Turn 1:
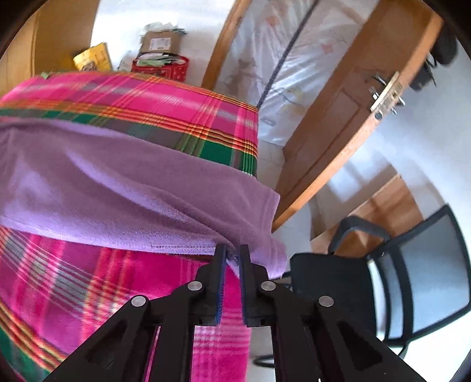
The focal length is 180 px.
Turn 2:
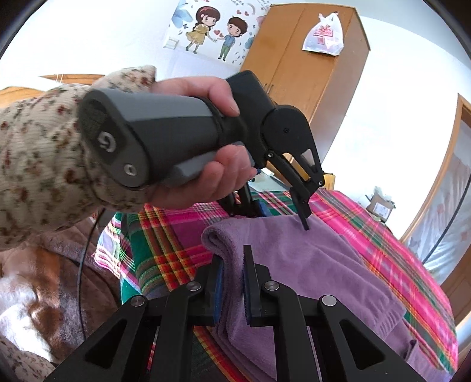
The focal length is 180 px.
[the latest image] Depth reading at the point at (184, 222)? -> roughly 195 mm
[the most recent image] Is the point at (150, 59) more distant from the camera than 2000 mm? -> no
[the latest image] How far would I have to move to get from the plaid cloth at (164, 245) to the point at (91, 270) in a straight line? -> roughly 365 mm
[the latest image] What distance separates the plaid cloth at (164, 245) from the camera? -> roughly 157 mm
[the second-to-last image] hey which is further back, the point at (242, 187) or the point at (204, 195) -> the point at (242, 187)
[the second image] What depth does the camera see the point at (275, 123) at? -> roughly 145 mm
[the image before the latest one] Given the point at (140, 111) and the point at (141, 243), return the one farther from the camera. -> the point at (140, 111)
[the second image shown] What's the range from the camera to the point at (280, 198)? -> roughly 358 mm
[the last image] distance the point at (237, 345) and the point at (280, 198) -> roughly 297 mm
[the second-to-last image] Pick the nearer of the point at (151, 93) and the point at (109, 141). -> the point at (109, 141)
